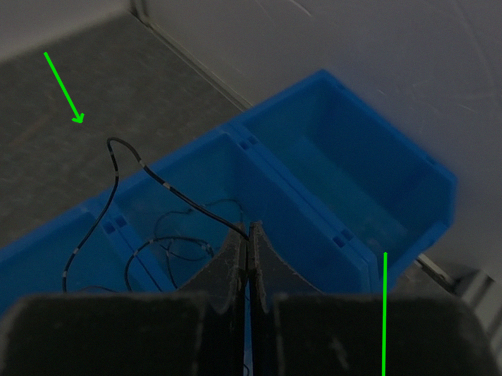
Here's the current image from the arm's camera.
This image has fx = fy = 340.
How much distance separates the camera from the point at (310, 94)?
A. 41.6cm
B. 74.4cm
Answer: A.
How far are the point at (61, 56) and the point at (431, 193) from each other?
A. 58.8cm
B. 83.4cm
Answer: A.
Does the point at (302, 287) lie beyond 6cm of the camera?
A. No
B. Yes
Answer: B.
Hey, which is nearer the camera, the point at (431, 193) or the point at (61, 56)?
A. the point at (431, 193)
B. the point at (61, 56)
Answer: A.
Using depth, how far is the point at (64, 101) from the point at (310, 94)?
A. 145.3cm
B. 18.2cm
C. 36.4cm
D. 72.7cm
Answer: C.
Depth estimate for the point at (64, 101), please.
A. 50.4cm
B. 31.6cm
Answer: A.
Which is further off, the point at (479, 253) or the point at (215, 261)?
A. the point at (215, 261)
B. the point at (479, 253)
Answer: B.
